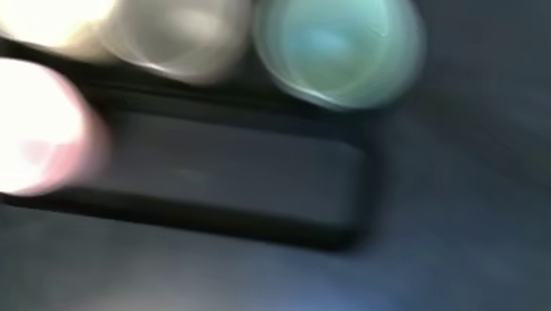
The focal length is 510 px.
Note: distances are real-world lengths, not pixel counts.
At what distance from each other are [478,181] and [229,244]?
0.607 ft

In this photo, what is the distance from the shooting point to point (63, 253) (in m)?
0.358

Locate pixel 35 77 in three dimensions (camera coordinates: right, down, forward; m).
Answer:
(-0.136, -0.044, 0.287)

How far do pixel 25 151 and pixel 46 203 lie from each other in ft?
0.297

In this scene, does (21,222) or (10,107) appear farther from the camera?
(21,222)

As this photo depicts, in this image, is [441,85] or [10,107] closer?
[10,107]

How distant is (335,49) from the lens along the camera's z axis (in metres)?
0.300

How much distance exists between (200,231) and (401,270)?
0.148 metres

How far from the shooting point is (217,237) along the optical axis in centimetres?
36.3

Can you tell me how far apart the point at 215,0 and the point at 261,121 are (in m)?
0.104

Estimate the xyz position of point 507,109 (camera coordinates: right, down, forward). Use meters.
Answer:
(0.168, -0.033, 0.380)

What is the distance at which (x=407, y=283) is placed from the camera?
0.364 meters

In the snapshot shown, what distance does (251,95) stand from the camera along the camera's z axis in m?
0.374

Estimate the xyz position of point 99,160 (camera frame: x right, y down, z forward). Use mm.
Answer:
(-128, 4, 366)

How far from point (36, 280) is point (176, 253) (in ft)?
0.341

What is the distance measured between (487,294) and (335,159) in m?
0.147

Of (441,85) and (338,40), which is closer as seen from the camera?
(338,40)

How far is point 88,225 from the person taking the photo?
361 mm

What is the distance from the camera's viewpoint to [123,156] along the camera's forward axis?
36.7 cm

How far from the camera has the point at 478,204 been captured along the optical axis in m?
0.372

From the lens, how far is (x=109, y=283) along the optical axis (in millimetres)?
357
